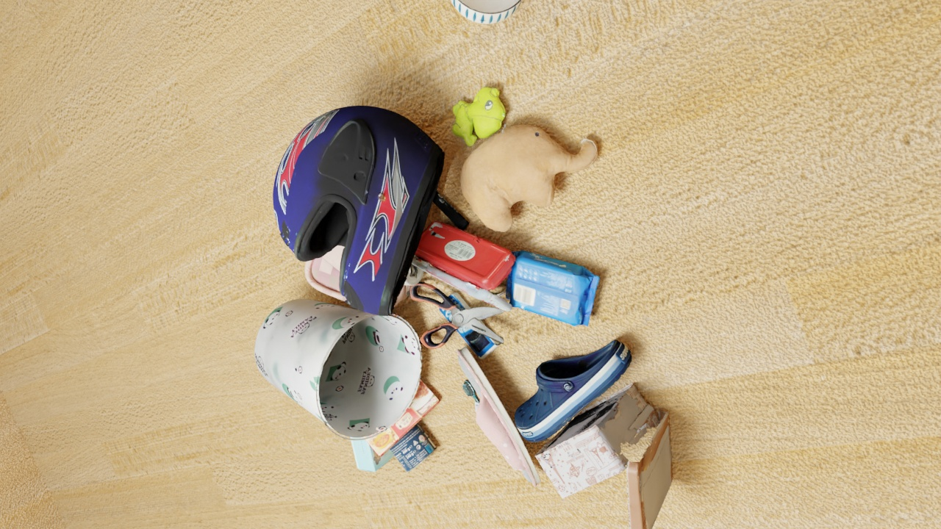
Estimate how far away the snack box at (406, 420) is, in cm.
128.7
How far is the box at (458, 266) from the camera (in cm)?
113.3
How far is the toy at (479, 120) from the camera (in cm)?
107.3
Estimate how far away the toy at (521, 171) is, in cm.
103.6
